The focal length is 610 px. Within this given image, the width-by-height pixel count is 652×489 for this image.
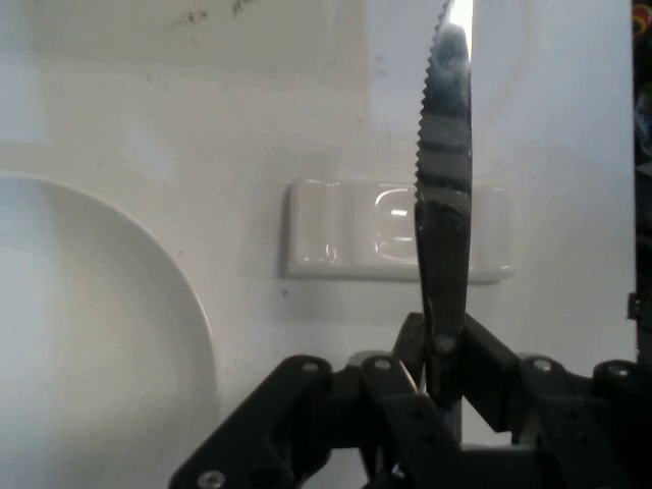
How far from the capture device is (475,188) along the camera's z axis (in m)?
0.286

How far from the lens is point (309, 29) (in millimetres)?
303

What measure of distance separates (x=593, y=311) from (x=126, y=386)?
0.221 m

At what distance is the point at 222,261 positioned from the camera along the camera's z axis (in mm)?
286

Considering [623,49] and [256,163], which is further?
[623,49]

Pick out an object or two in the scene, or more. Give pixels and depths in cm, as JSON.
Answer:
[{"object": "plate", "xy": [92, 335], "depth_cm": 27.3}, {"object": "knife", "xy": [445, 194], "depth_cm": 16.6}]

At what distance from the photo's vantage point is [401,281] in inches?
11.57

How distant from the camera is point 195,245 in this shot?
0.286 m

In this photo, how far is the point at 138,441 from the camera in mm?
267

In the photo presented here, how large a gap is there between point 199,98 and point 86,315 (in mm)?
112

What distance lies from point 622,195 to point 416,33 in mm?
131

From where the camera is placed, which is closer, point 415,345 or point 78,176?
point 415,345

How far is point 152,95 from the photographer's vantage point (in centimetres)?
29.2

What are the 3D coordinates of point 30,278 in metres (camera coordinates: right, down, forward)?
(-0.130, 0.015, 0.272)

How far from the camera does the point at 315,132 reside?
0.298 m

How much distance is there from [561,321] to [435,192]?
166 mm

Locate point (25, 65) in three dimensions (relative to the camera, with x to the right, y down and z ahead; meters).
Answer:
(-0.139, -0.082, 0.287)
